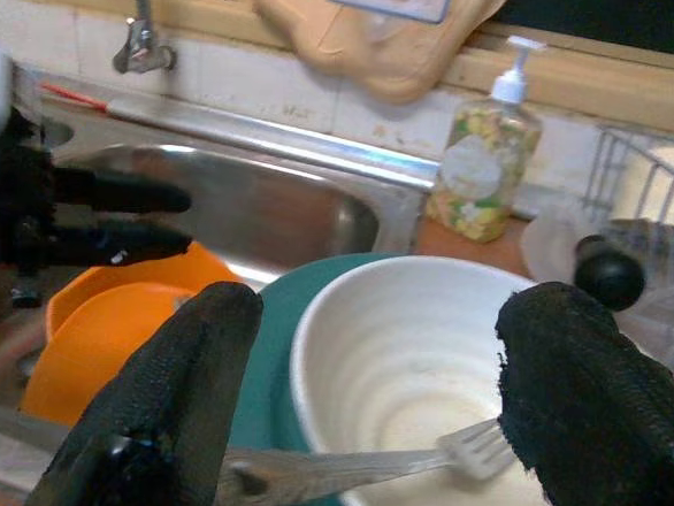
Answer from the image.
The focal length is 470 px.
distance camera to the spot at (244,79): 59.1 cm
the spot at (330,82) camera depth: 56.1 cm
distance camera to the spot at (439,344): 23.3 cm
distance from the spot at (221,158) to the spot at (330,82): 16.1 cm
the spot at (393,452) depth estimate: 18.7 cm
estimated depth of the spot at (491,221): 43.5 cm
the spot at (221,158) observed depth: 54.1 cm
line length the spot at (491,221) to the spot at (244,79): 36.2 cm
